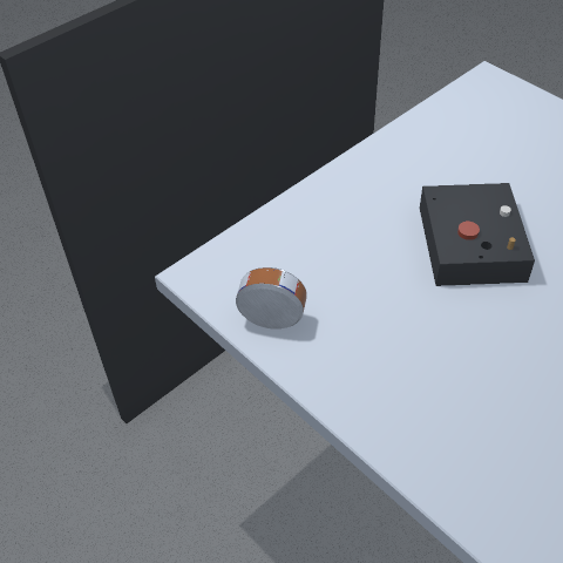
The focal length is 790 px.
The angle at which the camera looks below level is 49°.
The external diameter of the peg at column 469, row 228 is 0.03 m.
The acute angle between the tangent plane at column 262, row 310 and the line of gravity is 0°.
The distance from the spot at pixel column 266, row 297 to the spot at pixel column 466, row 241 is 0.28 m.
